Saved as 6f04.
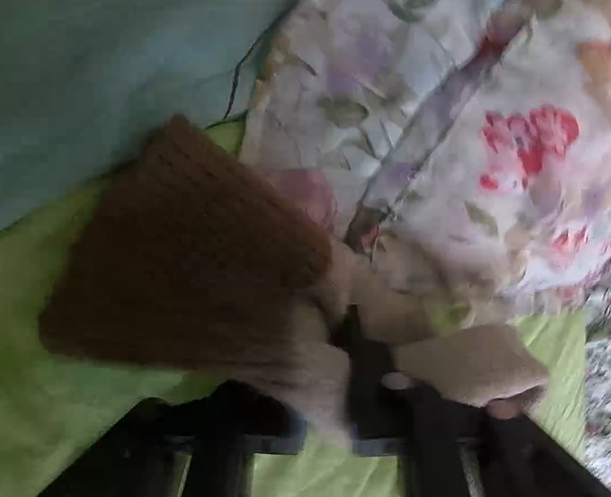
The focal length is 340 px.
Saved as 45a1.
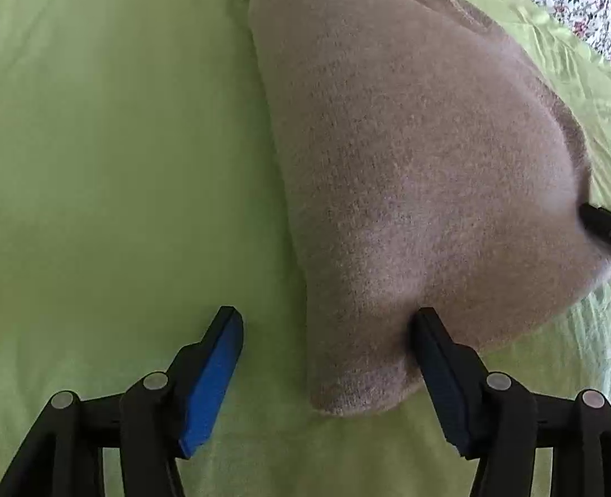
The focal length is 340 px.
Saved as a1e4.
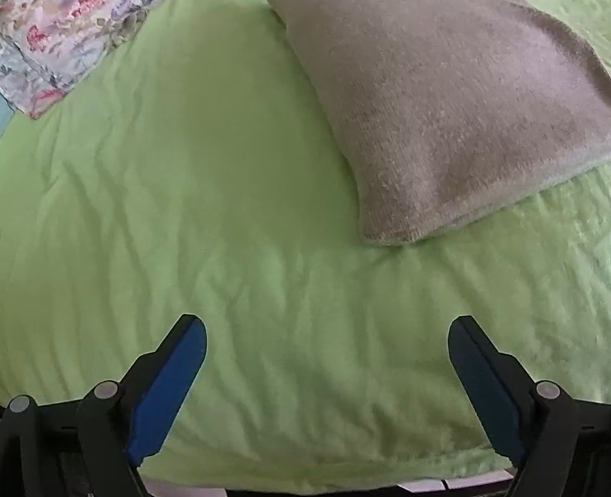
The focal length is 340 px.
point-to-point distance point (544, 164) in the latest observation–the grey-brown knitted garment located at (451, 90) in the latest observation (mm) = 67
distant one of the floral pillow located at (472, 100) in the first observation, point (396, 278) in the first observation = point (396, 278) in the first observation
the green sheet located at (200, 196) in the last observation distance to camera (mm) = 224
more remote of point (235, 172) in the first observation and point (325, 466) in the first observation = point (325, 466) in the first observation
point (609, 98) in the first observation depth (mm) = 84
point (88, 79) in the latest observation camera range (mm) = 357
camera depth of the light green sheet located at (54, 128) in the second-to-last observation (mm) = 133
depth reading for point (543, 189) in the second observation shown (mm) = 143
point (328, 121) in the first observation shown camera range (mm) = 118
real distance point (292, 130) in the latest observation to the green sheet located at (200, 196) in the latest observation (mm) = 78
